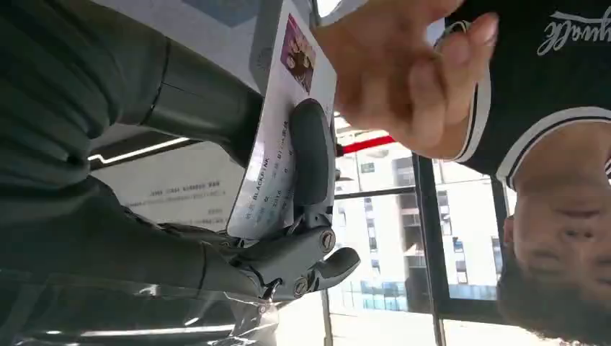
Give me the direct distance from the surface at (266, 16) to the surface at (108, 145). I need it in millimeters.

Just about 3160 mm.

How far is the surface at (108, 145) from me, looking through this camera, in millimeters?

I'd estimate 3600 mm.

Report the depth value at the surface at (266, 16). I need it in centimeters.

It's roughly 129.2 cm from the lens.

